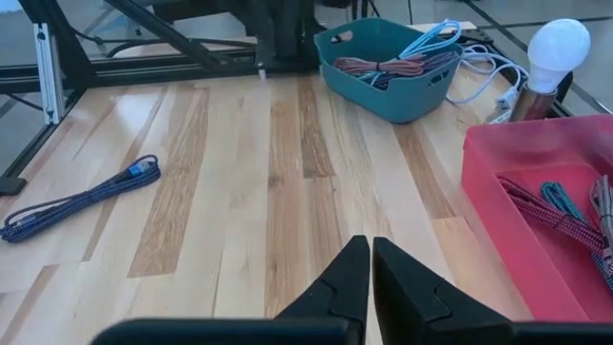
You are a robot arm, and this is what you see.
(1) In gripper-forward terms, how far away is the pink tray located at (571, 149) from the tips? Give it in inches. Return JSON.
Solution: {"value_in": 12.3}
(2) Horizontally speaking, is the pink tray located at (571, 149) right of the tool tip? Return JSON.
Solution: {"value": true}
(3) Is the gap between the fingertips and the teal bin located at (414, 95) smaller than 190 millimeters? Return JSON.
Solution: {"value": false}
